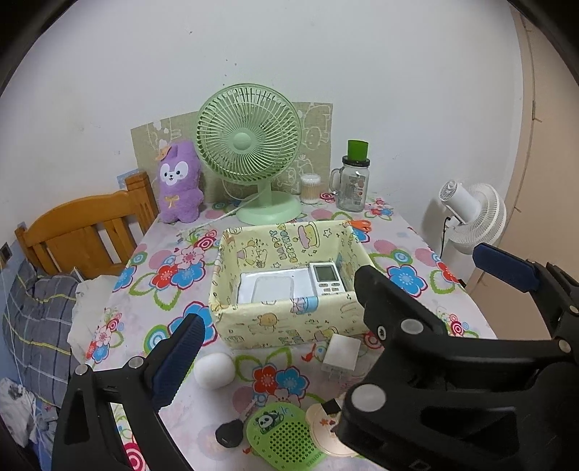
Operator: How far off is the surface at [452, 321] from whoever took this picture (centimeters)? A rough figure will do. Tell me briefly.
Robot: In this image, the depth of the surface at [452, 321] is roughly 29 centimeters.
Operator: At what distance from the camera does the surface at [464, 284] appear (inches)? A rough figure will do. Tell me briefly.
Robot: Seen from the camera, the surface at [464, 284] lies at a depth of 46 inches.
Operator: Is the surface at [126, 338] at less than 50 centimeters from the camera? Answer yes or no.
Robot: yes
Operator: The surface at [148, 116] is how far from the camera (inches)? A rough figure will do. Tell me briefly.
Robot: In camera coordinates, the surface at [148, 116] has a depth of 17 inches.
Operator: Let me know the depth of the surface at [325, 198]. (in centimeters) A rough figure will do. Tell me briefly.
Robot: The estimated depth of the surface at [325, 198] from the camera is 64 centimeters.
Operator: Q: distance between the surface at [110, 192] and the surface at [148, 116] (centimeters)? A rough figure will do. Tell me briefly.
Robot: A string stretched from the surface at [110, 192] to the surface at [148, 116] would measure 29 centimeters.
